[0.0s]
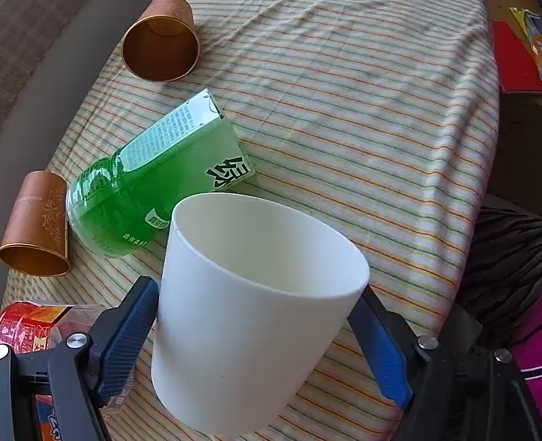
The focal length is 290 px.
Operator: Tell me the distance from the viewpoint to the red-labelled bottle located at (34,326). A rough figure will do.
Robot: The camera is 5 in from the red-labelled bottle located at (34,326).
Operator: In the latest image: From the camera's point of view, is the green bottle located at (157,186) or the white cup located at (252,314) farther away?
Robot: Looks like the green bottle.
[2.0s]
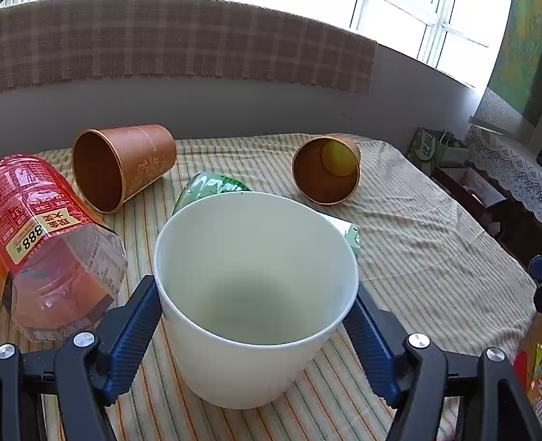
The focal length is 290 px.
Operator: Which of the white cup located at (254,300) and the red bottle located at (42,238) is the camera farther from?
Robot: The more distant is the white cup.
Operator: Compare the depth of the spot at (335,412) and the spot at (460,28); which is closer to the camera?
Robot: the spot at (335,412)
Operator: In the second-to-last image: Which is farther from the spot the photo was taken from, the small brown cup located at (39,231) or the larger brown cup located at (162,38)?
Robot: Farther: the larger brown cup
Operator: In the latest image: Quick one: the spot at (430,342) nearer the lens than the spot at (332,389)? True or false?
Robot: true
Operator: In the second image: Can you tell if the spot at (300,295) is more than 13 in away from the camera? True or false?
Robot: false
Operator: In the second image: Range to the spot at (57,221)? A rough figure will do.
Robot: Approximately 4 in.
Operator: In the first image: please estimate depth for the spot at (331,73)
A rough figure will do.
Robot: It's 8 in away.
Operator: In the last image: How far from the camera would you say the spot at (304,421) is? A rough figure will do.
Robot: That's 5 in.
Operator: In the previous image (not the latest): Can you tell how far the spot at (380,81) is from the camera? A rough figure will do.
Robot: Approximately 7 in.
